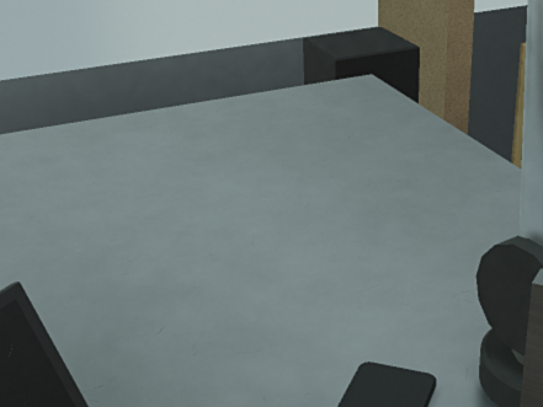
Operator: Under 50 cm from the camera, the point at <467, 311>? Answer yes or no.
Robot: no
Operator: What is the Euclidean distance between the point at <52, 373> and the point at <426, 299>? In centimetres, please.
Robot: Best guess: 45.1 cm.
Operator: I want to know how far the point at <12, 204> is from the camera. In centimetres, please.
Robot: Approximately 117.6 cm.
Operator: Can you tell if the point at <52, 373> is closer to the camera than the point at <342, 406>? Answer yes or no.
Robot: yes
